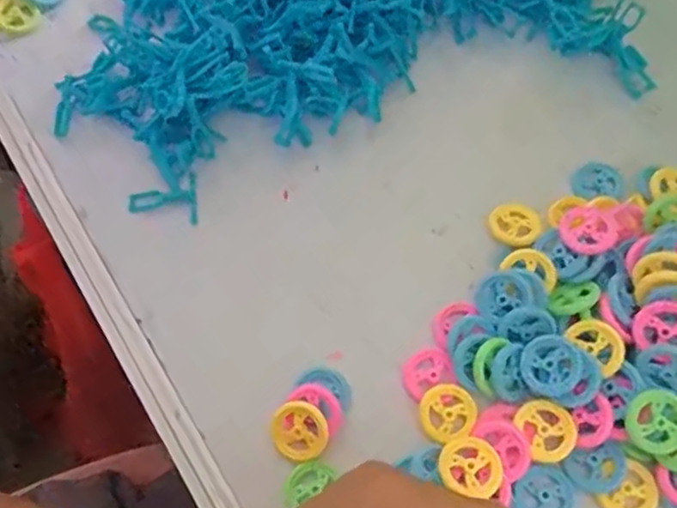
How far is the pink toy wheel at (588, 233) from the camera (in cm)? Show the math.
Edge pixels: (557, 229), (618, 229)
Actual span ≈ 3.4 cm
Span in pixels = 618 - 557 = 61 px
Focal length ≈ 620 px
Distance from the camera = focal length · actual span / span in pixels = 620 · 3.4 / 61 = 34.6 cm
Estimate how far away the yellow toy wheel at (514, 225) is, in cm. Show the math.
Edge pixels: (487, 225), (542, 225)
Actual span ≈ 3.2 cm
Span in pixels = 542 - 487 = 55 px
Distance from the camera = focal length · actual span / span in pixels = 620 · 3.2 / 55 = 36.1 cm
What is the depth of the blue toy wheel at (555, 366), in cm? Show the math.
Edge pixels: (519, 367), (583, 367)
Actual span ≈ 3.2 cm
Span in pixels = 583 - 519 = 64 px
Distance from the camera = focal length · actual span / span in pixels = 620 · 3.2 / 64 = 31.0 cm
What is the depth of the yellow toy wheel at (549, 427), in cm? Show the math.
Edge pixels: (530, 400), (561, 460)
Actual span ≈ 3.4 cm
Span in pixels = √((561 - 530)² + (460 - 400)²) = 68 px
Distance from the camera = focal length · actual span / span in pixels = 620 · 3.4 / 68 = 31.0 cm
